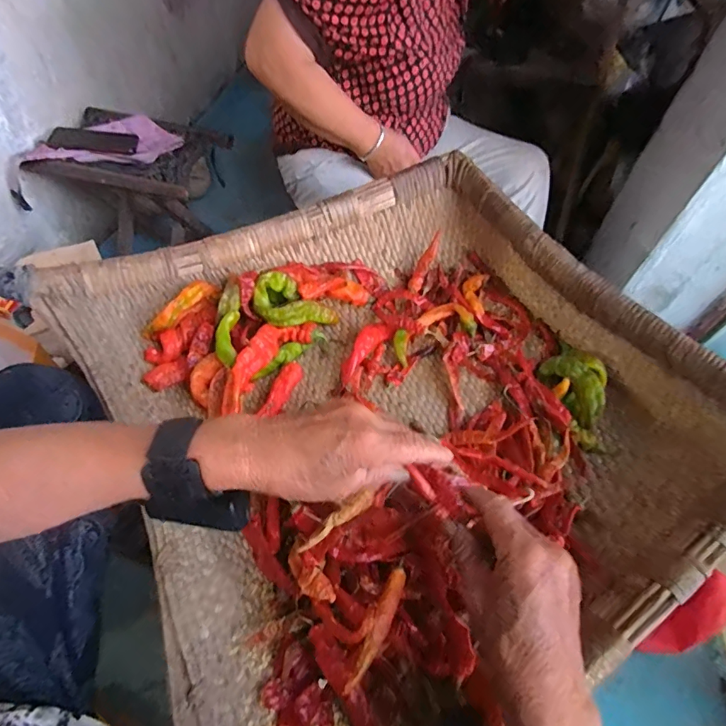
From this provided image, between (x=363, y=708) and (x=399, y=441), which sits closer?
(x=399, y=441)

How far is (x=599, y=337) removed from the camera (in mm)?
576

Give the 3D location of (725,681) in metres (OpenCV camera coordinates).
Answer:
(0.588, 0.518, 0.755)

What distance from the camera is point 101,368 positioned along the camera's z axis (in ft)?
1.747

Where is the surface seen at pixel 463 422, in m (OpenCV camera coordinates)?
(0.120, 0.071, 0.546)

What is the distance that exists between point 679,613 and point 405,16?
1.071 metres

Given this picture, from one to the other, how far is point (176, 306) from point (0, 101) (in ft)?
2.132

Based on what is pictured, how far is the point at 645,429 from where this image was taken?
563mm

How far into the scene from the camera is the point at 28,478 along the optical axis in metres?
0.264

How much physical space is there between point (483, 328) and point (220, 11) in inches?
64.93

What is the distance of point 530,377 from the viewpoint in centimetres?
55.8

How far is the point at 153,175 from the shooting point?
0.874 m

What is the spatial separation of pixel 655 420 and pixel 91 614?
662mm

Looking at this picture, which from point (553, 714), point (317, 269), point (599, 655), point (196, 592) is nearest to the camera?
point (553, 714)

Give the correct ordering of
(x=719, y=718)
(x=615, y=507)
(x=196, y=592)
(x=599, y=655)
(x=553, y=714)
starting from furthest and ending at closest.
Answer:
(x=719, y=718) > (x=615, y=507) > (x=196, y=592) > (x=599, y=655) > (x=553, y=714)

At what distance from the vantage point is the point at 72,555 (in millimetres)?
422

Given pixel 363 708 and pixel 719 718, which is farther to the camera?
pixel 719 718

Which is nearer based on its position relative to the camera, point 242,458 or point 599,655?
point 242,458

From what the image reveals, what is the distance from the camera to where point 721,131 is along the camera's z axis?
73.4 centimetres

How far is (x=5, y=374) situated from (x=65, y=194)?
0.735 m

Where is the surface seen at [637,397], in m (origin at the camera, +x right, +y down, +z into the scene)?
(0.328, 0.041, 0.553)

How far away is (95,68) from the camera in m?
1.012

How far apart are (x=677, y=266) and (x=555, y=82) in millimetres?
625
